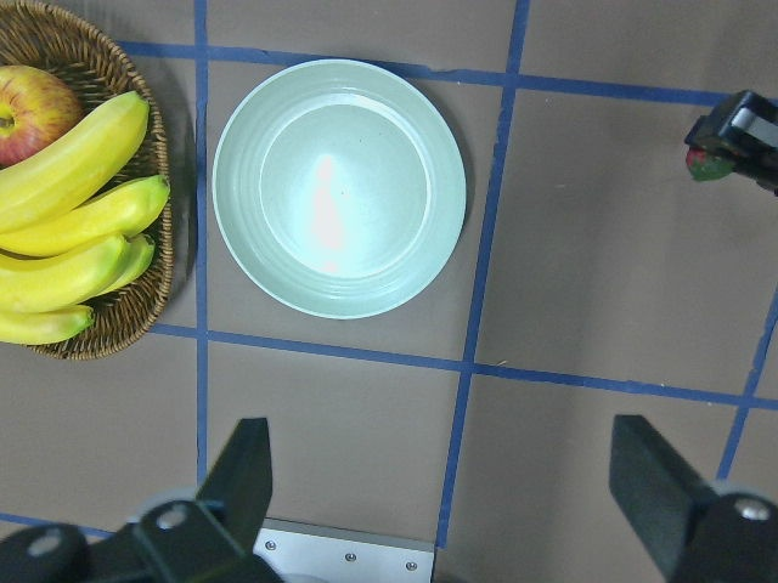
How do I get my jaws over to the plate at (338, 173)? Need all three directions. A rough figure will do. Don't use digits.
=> Seven centimetres left, seven centimetres up and thirty-one centimetres forward
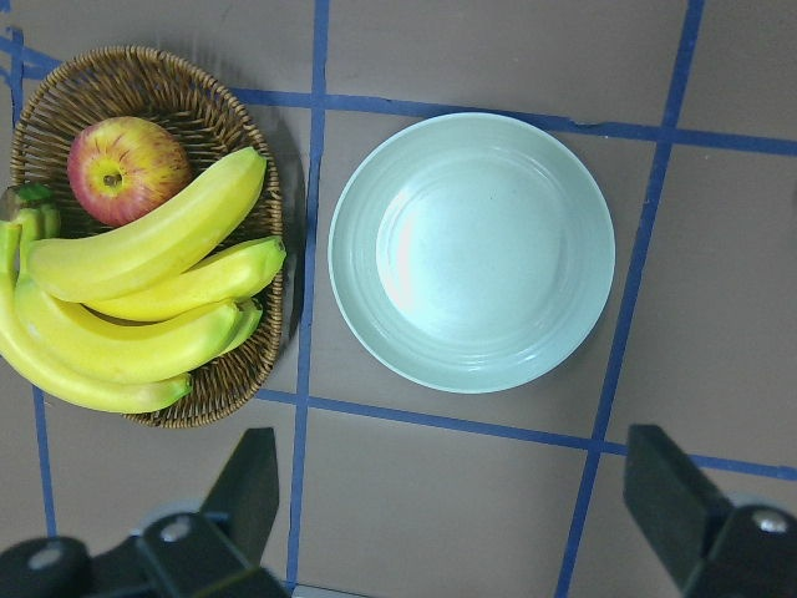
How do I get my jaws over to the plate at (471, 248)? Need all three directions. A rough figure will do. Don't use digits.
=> Three centimetres right, two centimetres up and twenty-seven centimetres forward
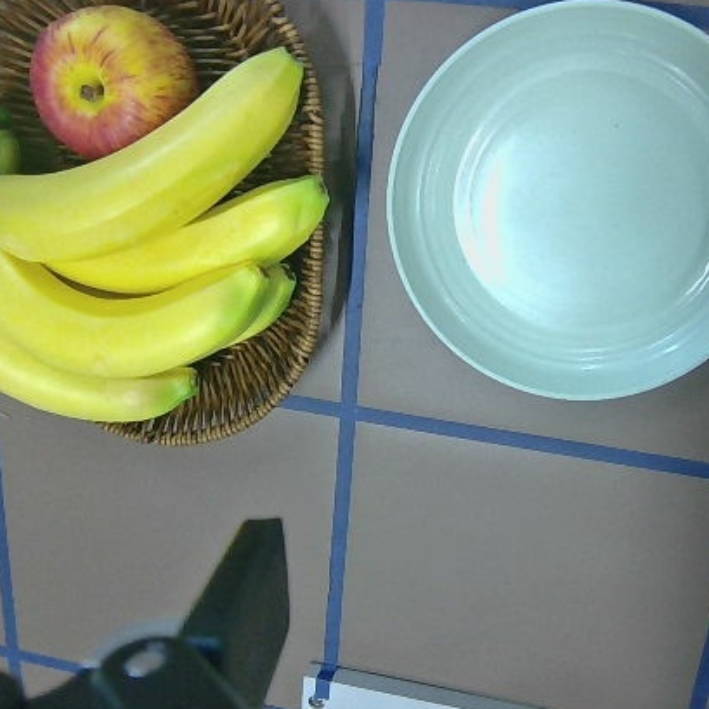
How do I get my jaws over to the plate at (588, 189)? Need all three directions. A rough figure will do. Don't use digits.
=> Four centimetres right, six centimetres up and twenty-seven centimetres forward
